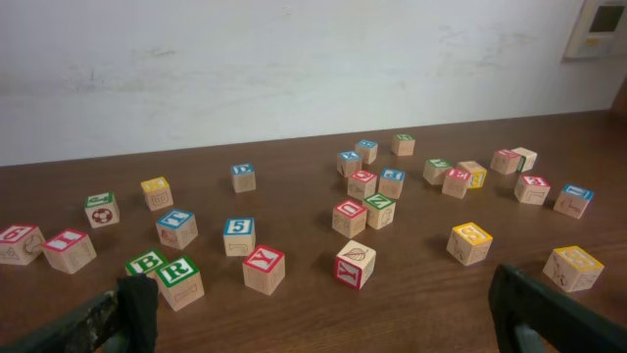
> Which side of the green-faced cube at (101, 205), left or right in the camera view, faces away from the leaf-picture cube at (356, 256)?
Left
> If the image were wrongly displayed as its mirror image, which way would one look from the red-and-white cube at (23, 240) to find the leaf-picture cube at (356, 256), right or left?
Left
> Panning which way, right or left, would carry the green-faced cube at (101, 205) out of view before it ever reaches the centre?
Right
